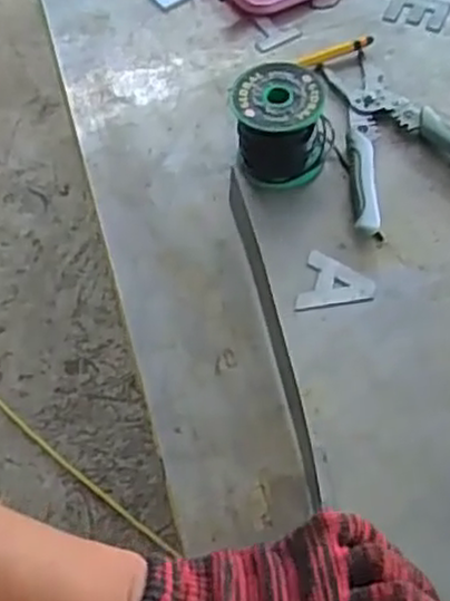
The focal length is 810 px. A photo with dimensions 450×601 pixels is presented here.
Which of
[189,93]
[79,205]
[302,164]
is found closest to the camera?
[302,164]

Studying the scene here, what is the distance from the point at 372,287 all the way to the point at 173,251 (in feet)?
0.50

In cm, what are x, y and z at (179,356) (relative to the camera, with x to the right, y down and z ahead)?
(-3.0, 3.9, 56.3)

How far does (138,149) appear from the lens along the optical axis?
0.68 m

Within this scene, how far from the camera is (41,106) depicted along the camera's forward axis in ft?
5.97

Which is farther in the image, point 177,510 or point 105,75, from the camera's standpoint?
point 105,75

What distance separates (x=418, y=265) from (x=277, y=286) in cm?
10.3

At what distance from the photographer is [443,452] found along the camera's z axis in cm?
50.2

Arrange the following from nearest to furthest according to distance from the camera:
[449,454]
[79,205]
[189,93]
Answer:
[449,454] < [189,93] < [79,205]

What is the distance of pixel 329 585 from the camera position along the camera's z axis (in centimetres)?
37.9

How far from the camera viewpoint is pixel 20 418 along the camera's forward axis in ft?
4.60

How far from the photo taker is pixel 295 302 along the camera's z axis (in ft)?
1.90

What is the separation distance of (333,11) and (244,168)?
0.719 ft

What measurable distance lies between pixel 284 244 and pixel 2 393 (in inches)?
37.24

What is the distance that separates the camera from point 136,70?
2.414 ft

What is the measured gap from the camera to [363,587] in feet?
1.23

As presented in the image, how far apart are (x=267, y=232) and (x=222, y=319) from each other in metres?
0.08

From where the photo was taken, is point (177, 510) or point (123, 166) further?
point (123, 166)

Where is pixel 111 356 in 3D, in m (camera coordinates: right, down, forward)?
(-0.199, 0.099, 1.456)

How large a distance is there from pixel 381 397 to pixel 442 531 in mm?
96

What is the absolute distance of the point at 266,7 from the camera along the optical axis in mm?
753

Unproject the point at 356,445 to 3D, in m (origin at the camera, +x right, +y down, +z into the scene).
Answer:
(0.085, 0.093, 0.515)

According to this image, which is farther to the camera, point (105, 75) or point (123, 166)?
point (105, 75)
